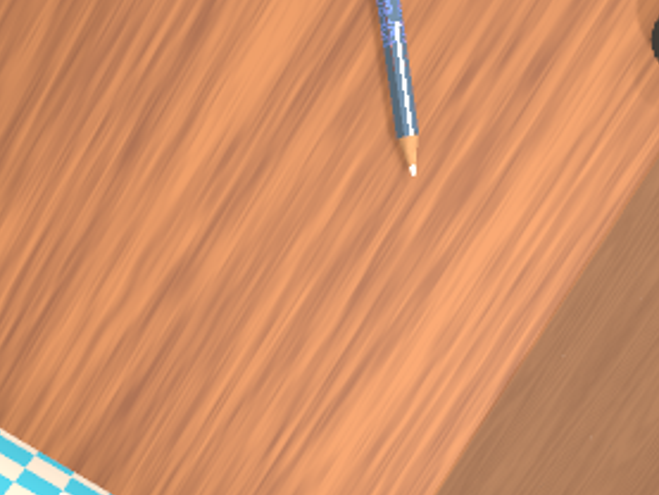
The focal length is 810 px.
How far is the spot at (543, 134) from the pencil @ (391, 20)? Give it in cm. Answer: 7.2 cm
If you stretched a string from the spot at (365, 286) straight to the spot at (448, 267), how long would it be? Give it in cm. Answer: 3.2 cm
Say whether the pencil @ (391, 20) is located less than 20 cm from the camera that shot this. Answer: No
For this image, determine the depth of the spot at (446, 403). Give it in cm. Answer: 32.1 cm
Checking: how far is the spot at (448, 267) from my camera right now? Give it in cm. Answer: 31.9 cm
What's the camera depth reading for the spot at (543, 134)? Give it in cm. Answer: 32.3 cm
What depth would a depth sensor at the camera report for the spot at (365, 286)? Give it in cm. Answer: 31.5 cm
